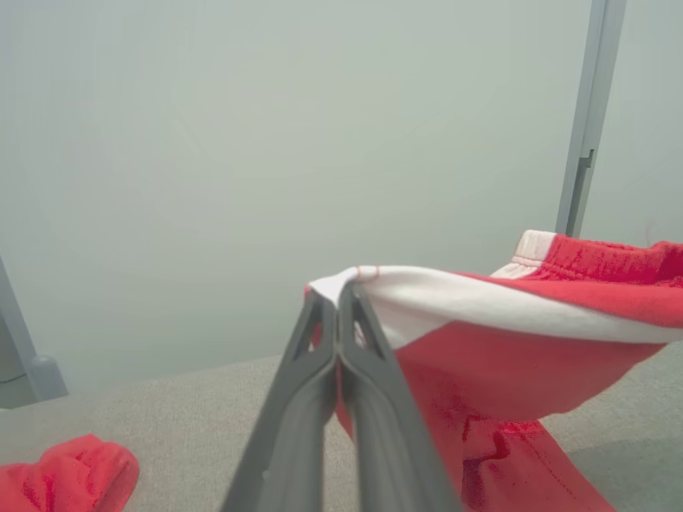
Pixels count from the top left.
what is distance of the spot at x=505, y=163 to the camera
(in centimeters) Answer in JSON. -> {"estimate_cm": 74.0}
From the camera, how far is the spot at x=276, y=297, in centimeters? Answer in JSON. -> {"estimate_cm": 73.6}
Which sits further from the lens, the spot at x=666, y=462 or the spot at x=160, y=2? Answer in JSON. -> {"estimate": "spot at x=160, y=2"}
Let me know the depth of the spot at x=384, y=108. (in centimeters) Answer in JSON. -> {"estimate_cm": 65.3}
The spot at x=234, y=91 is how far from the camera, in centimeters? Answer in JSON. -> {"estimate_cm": 59.1}
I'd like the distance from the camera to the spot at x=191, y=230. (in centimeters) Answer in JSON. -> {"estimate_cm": 65.8}
